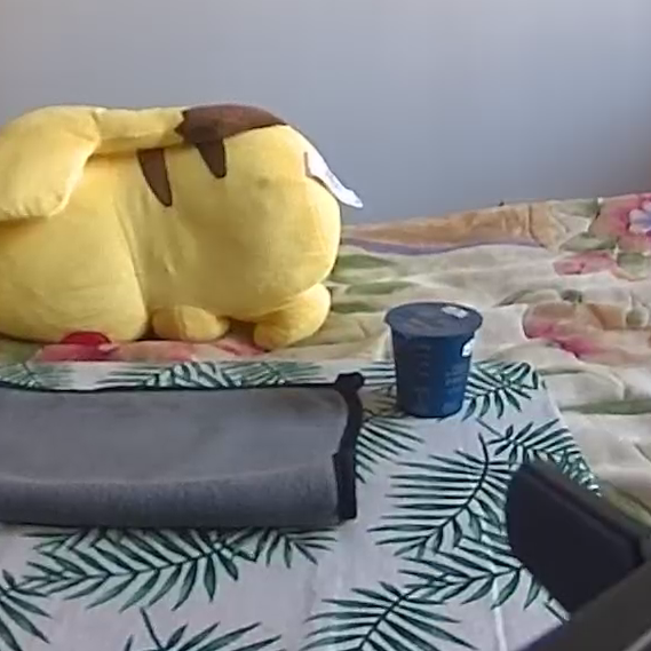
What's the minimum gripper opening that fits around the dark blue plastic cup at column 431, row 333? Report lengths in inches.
2.1 inches

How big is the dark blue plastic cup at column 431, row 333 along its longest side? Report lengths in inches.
3.2 inches

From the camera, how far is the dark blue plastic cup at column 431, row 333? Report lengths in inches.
22.1 inches

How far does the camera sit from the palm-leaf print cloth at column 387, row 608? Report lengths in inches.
15.2 inches

